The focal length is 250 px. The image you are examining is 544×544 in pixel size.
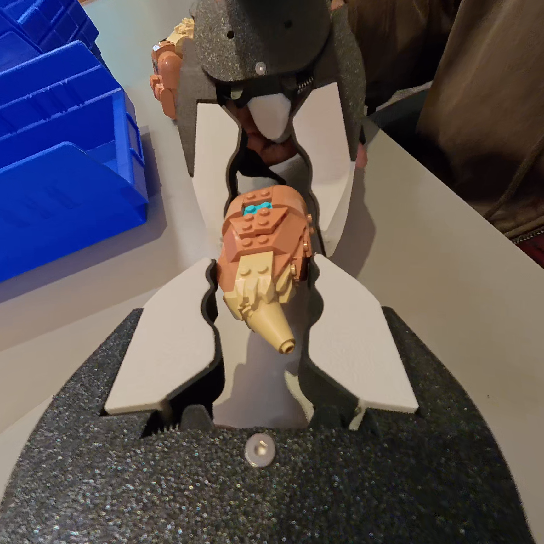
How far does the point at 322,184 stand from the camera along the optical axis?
145 millimetres

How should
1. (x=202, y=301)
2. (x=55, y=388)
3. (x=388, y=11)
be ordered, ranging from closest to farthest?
1. (x=202, y=301)
2. (x=55, y=388)
3. (x=388, y=11)

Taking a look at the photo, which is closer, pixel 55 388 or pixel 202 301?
pixel 202 301

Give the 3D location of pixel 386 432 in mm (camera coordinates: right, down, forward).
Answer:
(25, 36, 56)

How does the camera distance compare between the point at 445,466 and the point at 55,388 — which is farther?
the point at 55,388

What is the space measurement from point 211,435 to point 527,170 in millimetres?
259

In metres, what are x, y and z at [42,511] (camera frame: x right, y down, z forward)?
(-0.041, 0.043, 0.043)

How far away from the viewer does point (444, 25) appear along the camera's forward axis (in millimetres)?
258

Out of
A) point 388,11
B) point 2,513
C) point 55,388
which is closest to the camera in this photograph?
point 2,513

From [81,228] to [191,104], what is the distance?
7.21 inches

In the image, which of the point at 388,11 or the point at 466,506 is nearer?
the point at 466,506

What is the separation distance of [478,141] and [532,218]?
0.07 m

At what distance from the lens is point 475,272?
19.0 cm

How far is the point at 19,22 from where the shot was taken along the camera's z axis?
360 mm

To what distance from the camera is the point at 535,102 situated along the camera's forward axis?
6.94 inches

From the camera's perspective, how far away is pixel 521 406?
0.487ft

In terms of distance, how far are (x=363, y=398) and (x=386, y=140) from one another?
0.28m

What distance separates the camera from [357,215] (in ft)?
0.76

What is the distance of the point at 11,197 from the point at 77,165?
60mm

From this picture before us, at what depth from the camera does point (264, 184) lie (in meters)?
0.27

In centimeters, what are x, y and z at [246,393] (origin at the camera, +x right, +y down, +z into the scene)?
(-1.8, 8.5, 17.4)

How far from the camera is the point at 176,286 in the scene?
10.1 cm

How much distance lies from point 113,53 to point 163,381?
0.81m
